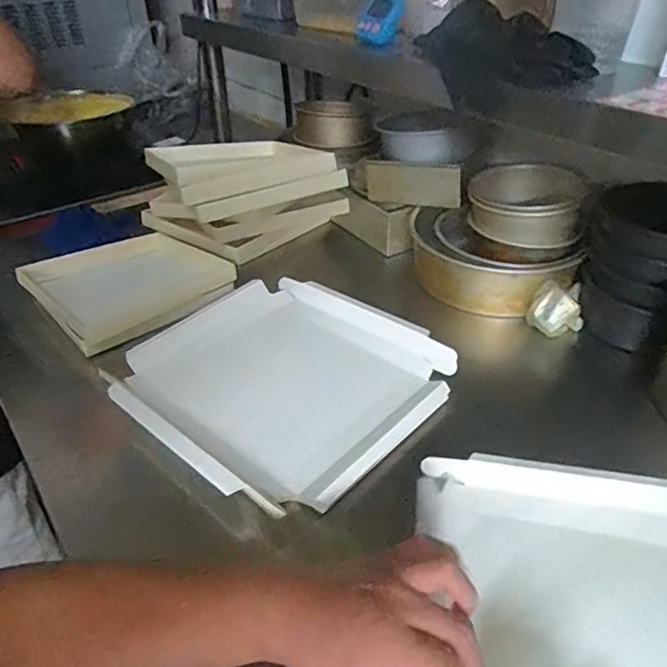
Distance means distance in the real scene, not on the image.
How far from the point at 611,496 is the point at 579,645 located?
0.145 m

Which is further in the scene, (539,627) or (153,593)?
(539,627)

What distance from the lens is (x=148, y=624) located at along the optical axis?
0.389 metres

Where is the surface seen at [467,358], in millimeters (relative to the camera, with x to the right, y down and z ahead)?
(189, 35, 804)

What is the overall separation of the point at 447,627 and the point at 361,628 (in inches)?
2.15

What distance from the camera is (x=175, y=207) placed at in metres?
0.912

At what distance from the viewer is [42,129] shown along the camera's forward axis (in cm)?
109.9

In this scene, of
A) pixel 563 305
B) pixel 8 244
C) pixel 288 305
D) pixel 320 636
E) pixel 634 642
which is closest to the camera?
pixel 320 636

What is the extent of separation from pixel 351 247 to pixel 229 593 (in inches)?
25.14

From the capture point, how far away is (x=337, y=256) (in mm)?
959

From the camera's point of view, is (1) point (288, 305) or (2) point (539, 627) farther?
(1) point (288, 305)

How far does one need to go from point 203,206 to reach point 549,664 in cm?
63.6

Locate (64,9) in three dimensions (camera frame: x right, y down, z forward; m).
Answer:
(-0.607, -0.732, 1.279)

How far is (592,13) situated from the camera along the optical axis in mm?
578

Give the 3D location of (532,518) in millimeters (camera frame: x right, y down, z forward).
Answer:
(184, 171, 524)

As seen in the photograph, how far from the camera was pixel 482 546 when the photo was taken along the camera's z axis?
501 mm

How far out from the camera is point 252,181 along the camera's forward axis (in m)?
0.772

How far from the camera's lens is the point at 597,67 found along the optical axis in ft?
1.853

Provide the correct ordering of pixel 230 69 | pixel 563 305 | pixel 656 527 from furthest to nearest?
pixel 230 69 → pixel 563 305 → pixel 656 527

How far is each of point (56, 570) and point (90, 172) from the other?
2.913 ft

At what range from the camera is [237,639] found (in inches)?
15.30

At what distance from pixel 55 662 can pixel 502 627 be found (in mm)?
325

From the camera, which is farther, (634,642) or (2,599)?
(634,642)
